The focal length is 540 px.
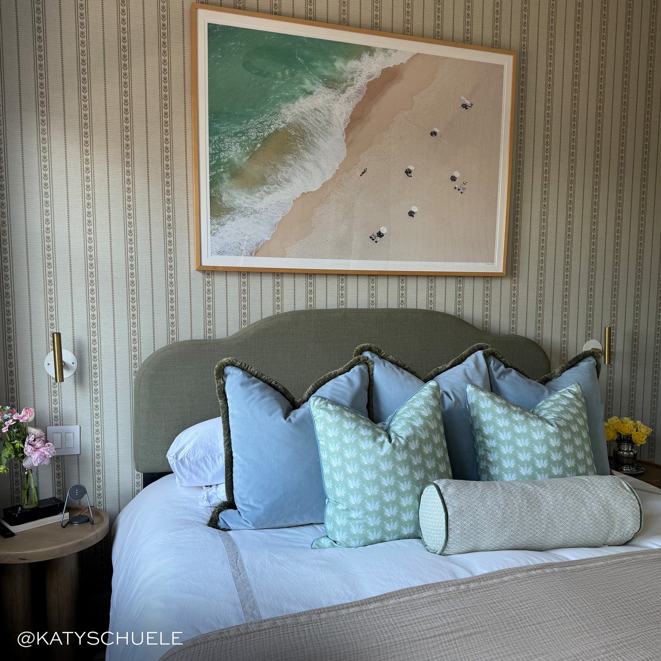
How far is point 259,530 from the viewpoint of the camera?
152 cm

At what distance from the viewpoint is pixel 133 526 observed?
168 cm

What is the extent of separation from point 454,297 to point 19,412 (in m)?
1.79

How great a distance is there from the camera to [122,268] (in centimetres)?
201

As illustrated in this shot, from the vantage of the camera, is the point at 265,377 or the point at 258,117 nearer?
the point at 265,377

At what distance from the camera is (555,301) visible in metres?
2.59

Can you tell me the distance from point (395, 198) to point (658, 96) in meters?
1.53

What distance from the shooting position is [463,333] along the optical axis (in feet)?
7.69

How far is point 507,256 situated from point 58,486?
6.86ft

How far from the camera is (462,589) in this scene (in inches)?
45.0

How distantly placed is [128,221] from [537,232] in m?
1.79

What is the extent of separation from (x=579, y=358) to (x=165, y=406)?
60.2 inches

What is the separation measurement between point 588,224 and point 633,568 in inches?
71.7

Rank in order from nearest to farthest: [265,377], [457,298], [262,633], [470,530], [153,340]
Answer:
[262,633], [470,530], [265,377], [153,340], [457,298]

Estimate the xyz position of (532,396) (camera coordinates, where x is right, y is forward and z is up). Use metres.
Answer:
(0.67, 1.81, -0.22)

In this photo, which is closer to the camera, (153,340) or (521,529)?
(521,529)

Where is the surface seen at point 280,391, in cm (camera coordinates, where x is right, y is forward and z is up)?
(-15, 164, -18)

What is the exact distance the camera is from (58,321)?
196 centimetres

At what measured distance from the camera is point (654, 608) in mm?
1071

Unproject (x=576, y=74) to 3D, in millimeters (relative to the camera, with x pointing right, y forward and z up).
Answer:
(1141, 2529, 1191)

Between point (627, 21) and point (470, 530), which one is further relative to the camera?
point (627, 21)

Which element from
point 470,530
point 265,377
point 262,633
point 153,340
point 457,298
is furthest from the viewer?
point 457,298

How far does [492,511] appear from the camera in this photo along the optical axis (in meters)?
1.35
